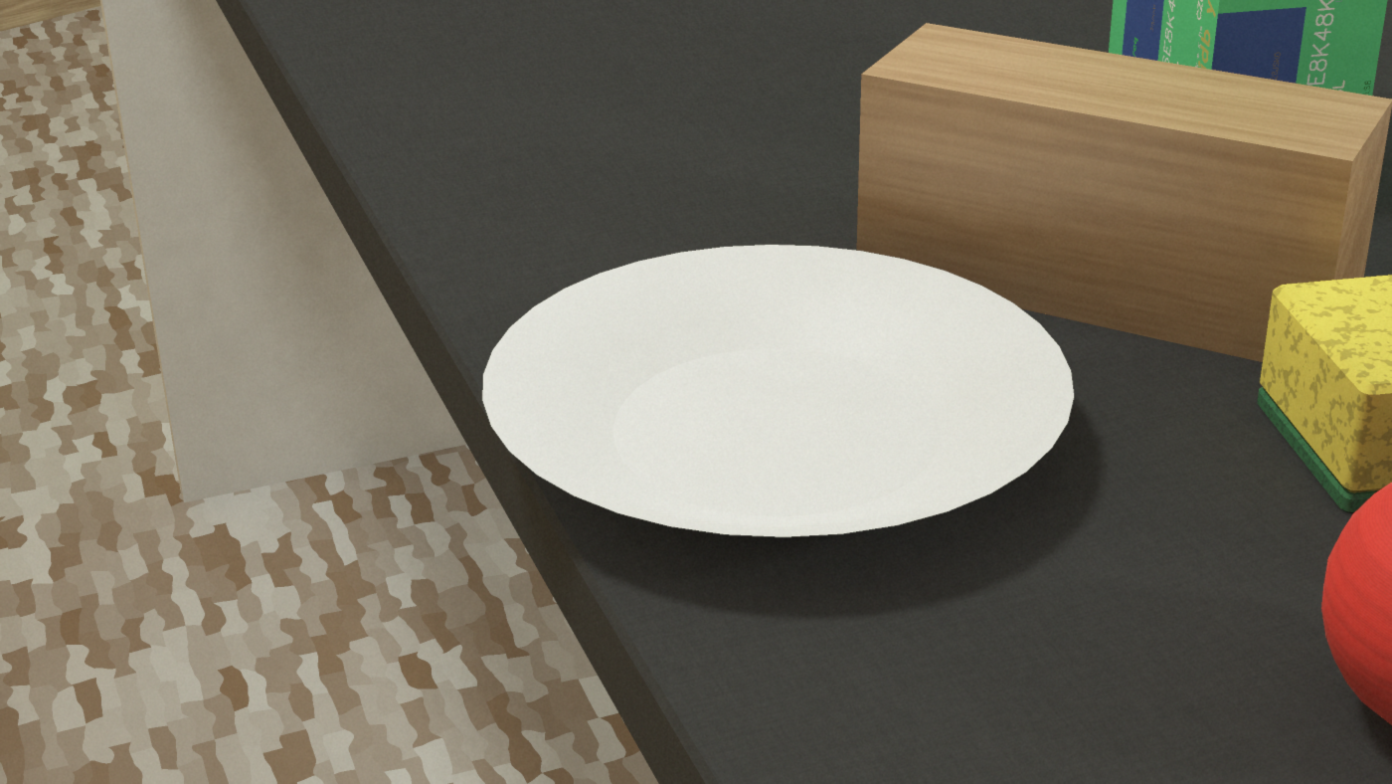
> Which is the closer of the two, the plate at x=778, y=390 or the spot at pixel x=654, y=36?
The plate at x=778, y=390
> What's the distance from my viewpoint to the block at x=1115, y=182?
About 63.8 centimetres
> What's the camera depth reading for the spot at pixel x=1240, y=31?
About 69.5 centimetres
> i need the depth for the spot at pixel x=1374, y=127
About 62.0 centimetres
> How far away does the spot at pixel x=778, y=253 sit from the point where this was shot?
About 66.5 centimetres
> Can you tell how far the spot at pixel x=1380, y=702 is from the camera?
About 46.6 centimetres
